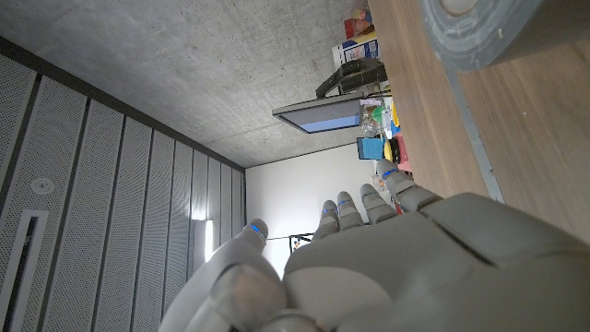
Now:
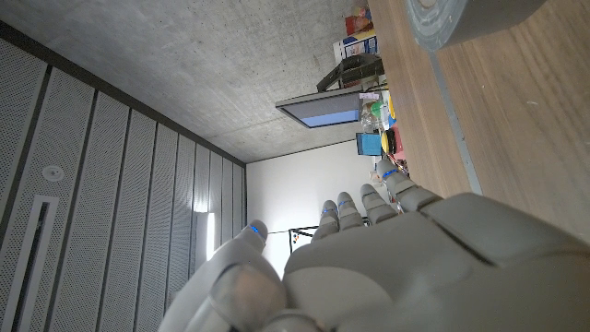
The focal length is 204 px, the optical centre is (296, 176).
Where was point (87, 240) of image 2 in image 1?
[79, 253]
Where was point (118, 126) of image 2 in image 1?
[112, 135]
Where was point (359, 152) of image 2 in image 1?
[360, 157]
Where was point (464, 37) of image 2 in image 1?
[513, 56]
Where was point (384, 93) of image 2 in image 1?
[387, 99]
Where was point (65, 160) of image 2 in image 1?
[56, 172]
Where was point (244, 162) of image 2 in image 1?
[243, 167]
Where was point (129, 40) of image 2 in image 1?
[121, 46]
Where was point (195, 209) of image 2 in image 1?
[193, 215]
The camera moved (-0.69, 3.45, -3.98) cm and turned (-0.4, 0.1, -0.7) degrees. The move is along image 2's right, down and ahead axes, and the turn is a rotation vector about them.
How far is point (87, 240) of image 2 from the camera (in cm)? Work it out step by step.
Match in image 1: (79, 253)
Lens distortion: small
Corrected for the turn = (79, 253) rotated by (0.4, -0.1, 0.7) degrees = (78, 249)
Disparity in x = 78 − 87 = -9 px, too small to triangulate
Estimated depth ≈ 110.7 cm
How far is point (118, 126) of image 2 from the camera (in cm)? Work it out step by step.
Match in image 1: (112, 135)
Lens distortion: small
Corrected for the turn = (112, 135) rotated by (0.4, -0.1, 0.7) degrees = (112, 131)
Disparity in x = 112 − 118 = -6 px, too small to triangulate
Estimated depth ≈ 133.7 cm
